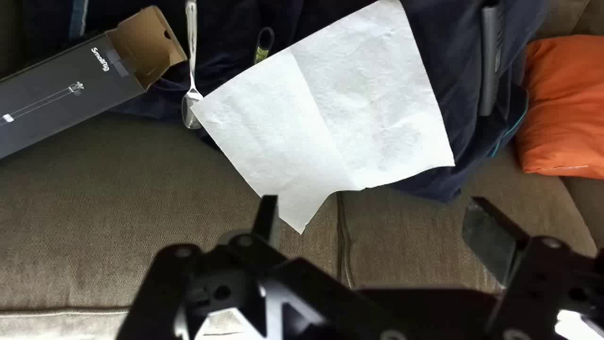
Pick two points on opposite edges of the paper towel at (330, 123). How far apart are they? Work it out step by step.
Real size: about 33.3 cm
Edge pixels: (237, 169), (427, 77)
Size in the image = sqrt((427 - 237)^2 + (169 - 77)^2) = 211 px
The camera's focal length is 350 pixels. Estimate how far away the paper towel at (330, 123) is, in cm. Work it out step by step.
Distance from the camera = focal length * real size / size in the image = 350 * 33.3 / 211 = 55.2 cm
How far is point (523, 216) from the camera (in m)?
0.693
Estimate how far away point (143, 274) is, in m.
0.508
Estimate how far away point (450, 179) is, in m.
0.622
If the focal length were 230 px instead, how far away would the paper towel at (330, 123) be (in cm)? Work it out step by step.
Distance from the camera = focal length * real size / size in the image = 230 * 33.3 / 211 = 36.3 cm
